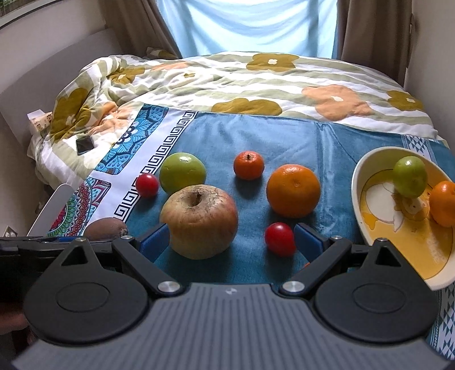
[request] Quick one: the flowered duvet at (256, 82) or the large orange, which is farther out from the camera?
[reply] the flowered duvet
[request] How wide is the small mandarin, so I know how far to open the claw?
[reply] 1.5 inches
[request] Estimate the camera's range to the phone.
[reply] 28.7 inches
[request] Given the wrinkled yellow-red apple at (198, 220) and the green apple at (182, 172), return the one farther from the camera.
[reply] the green apple
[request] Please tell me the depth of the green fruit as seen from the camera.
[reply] 7.2 inches
